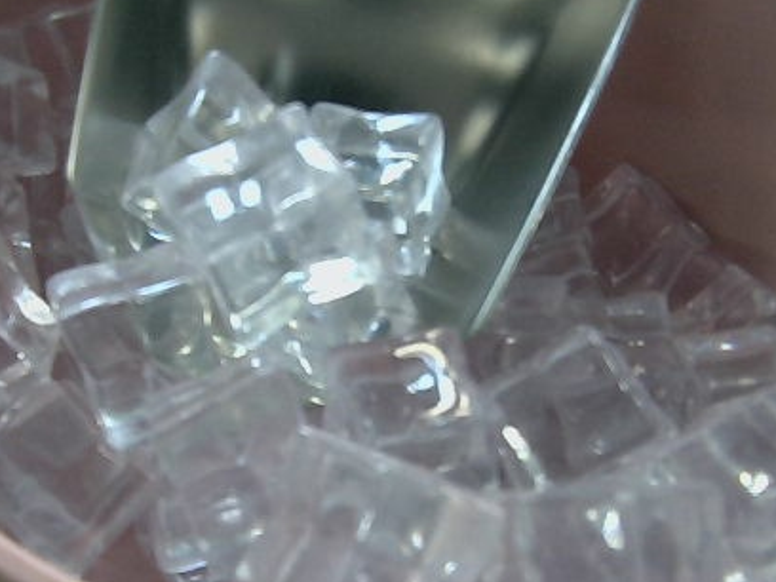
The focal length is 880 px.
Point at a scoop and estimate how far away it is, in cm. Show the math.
Location: (485, 25)
Edges: (91, 46), (580, 129)
Apparent size = sqrt((580 - 91)**2 + (129 - 46)**2) = 496 px
True size ~ 9.4 cm
Distance = focal length * true size / apparent size = 880 * 9.4 / 496 = 16.7 cm
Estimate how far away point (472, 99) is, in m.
0.18
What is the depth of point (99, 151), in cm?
16.6
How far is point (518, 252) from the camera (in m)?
0.17
